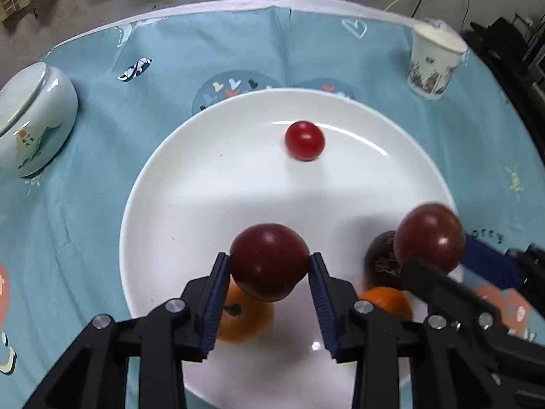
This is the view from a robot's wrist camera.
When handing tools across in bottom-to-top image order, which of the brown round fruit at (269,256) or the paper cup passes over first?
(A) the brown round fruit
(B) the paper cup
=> (A)
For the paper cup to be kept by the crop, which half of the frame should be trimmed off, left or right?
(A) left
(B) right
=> (A)
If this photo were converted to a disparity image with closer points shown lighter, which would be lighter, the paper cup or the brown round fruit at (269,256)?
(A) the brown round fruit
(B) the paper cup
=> (A)
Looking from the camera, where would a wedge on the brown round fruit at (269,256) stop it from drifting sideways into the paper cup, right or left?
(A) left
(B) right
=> (B)
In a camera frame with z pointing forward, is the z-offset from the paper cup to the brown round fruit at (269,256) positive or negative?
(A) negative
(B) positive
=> (A)
